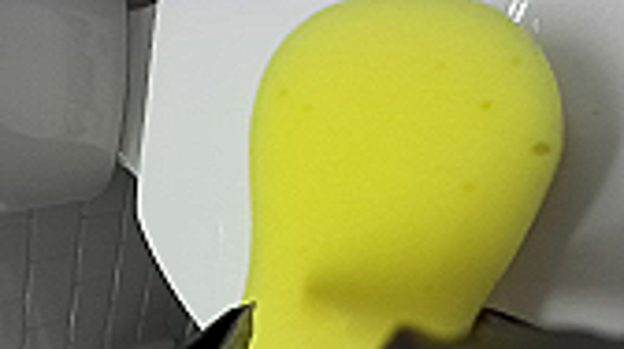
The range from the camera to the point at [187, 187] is 295 millimeters.
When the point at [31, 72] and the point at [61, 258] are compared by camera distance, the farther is the point at [61, 258].
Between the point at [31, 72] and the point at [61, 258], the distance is 479 millimeters.
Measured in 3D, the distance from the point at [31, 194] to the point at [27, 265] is 331 millimeters.
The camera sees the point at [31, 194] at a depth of 404 millimeters.
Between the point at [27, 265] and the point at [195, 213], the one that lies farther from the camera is the point at [27, 265].
